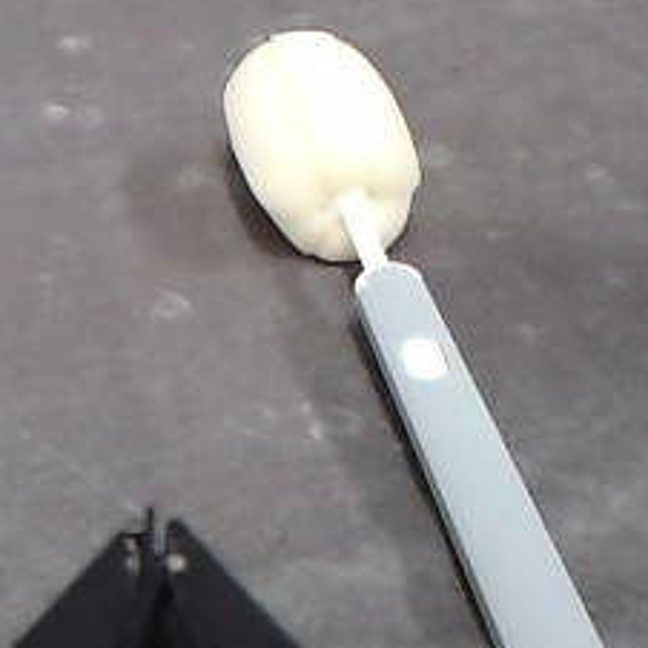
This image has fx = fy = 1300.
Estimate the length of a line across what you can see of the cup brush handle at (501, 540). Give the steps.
Real size ≈ 1.9 cm
Opposite edges: (460, 559), (543, 522)
Size in pixels = √((543 − 460)² + (559 − 522)²) = 91 px
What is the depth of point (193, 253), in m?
0.413
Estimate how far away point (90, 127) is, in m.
0.499
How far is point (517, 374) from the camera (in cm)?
34.8
